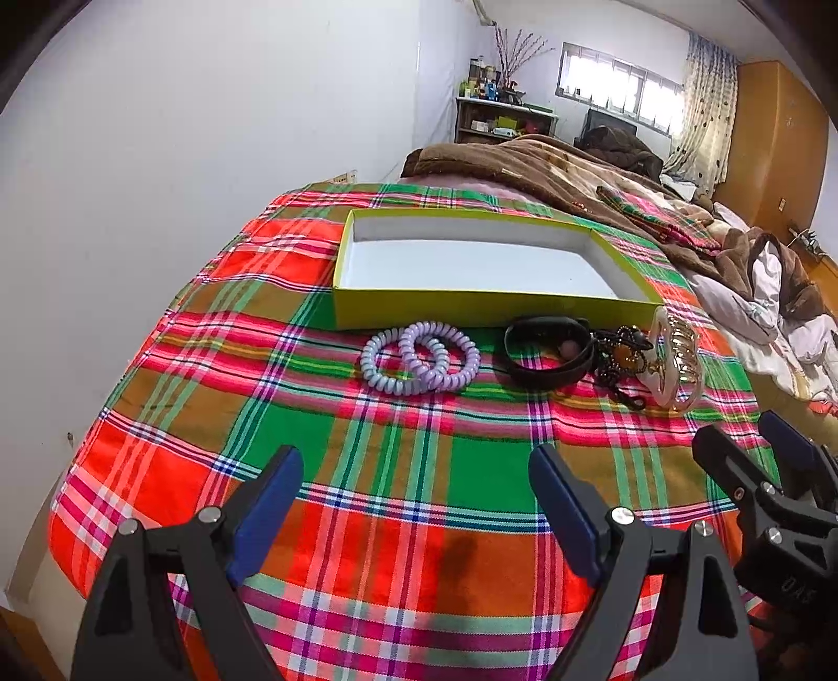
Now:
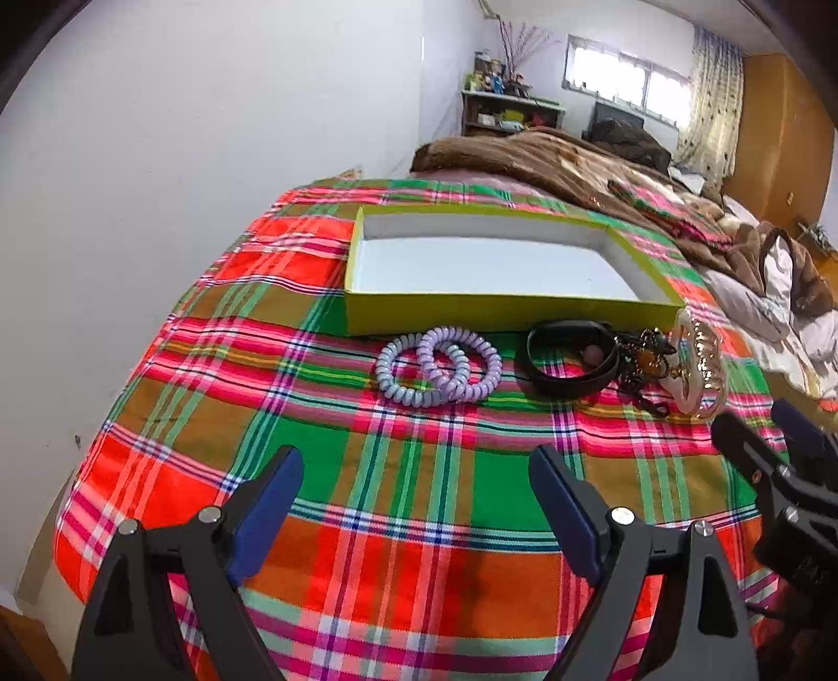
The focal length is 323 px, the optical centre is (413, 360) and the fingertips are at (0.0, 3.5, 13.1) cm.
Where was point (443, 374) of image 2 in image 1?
[423, 365]
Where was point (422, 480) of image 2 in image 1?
[401, 462]
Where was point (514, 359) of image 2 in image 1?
[492, 352]
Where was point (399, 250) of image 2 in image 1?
[388, 251]
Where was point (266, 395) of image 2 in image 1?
[258, 384]
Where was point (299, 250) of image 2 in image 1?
[292, 250]
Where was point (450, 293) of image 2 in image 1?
[432, 289]
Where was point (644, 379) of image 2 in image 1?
[621, 373]
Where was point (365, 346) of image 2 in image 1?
[351, 339]
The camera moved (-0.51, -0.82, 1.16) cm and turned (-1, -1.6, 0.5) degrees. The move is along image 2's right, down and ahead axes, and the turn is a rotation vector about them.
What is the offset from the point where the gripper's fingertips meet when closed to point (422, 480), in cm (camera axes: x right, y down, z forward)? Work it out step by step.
In image 1: (401, 462)
Lens distortion: too large to triangulate
Estimated depth ~ 14.4 cm
Right of the camera ~ 0.4 cm
Down from the camera ~ 5.6 cm
Offset = (right, down, depth) - fingertips = (0.4, 5.6, 14.4) - (0.0, 3.5, 13.1) = (0.4, 2.1, 1.3) cm
If I closed now, would that point be between the fingertips? no
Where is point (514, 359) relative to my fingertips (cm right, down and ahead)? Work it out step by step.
In image 1: (492, 352)
Lens distortion: small
Corrected for the turn = (492, 352) rotated by (1, 1.6, -0.5) degrees = (502, 346)
Shift in y = 346 - 359 = -13 px
Pixels from centre = 346 - 360 = -14 px
Depth = (focal length * move down - pixels from centre * move ahead) / shift = (323 * (-0.82) - (-14) * 1.16) / (-13) = (-264.86 - (-16.24)) / (-13) = -248.62 / (-13) = 19.1 cm
Right of the camera ~ 6.2 cm
Down from the camera ~ -0.1 cm
Offset = (right, down, depth) - fingertips = (6.2, -0.1, 19.1) - (0.0, 3.5, 13.1) = (6.2, -3.6, 6.0) cm
If I closed now, would that point be between the fingertips? no
